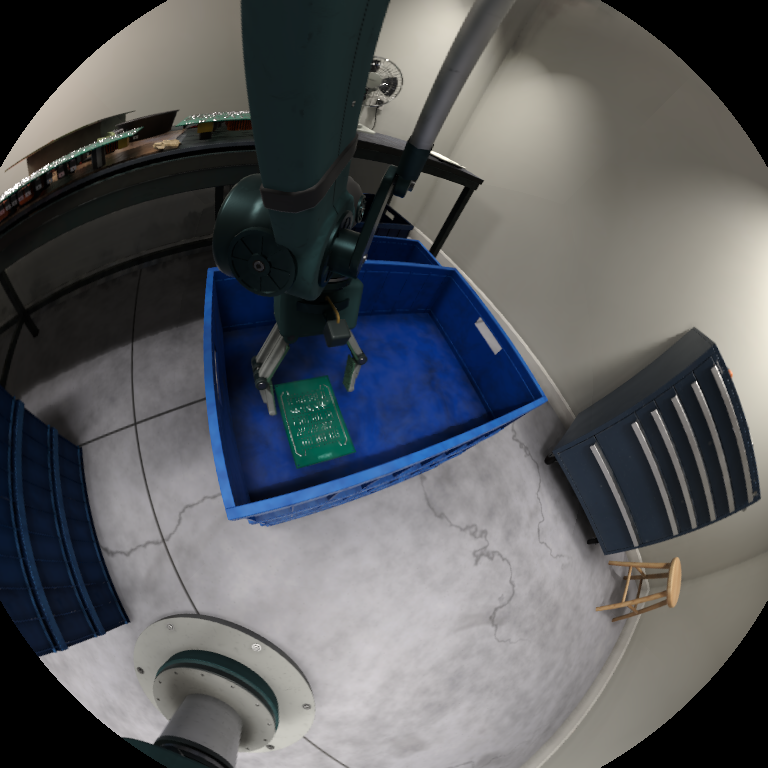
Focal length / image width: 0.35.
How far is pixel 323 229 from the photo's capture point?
15.3 centimetres

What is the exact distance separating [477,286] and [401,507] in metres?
1.417

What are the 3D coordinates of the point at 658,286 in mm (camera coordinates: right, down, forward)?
(1265, -449, 689)

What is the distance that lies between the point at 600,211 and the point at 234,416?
164.8 cm

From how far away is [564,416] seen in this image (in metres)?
1.319

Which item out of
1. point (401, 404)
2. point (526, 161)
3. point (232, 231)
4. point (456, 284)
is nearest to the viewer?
point (232, 231)

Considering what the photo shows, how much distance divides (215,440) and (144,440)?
70.0 centimetres

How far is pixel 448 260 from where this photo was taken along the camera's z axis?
66.31 inches

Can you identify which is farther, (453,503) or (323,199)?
(453,503)

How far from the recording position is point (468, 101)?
91.6cm

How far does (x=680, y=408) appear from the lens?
476mm

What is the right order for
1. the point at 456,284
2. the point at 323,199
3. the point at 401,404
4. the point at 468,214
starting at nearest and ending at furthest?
the point at 323,199 → the point at 401,404 → the point at 456,284 → the point at 468,214

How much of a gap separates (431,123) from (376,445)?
49.0 cm

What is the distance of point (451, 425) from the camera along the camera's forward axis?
0.592 metres

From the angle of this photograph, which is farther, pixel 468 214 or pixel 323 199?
pixel 468 214

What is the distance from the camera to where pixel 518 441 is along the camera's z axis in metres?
1.138

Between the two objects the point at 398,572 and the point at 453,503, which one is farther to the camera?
the point at 453,503

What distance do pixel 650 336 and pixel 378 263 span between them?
4.307 feet

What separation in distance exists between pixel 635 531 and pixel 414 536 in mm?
1010

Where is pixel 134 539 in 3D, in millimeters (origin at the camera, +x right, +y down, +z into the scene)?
(-747, 465, 440)

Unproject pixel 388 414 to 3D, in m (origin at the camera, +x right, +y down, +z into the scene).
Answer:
(0.009, 0.064, 0.552)

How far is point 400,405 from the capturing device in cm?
57.4

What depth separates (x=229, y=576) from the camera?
519 millimetres
